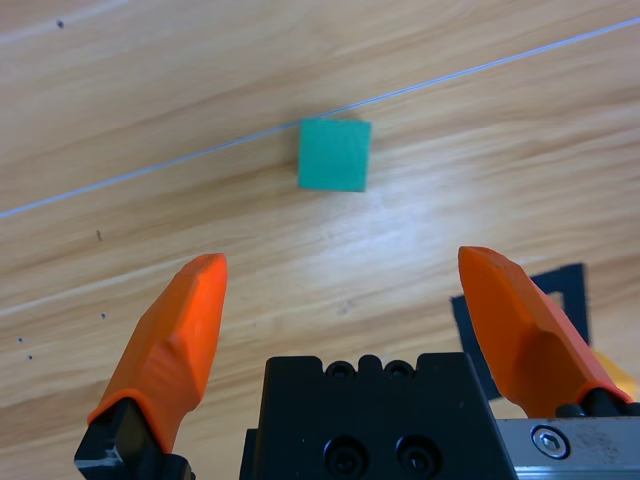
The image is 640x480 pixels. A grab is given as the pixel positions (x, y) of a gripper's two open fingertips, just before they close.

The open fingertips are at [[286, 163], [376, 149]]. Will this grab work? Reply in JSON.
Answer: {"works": true}

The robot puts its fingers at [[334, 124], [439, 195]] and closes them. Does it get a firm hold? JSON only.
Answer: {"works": false, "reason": "finger_hits_object"}

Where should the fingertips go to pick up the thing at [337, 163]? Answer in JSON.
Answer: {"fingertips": [[282, 151], [379, 154]]}

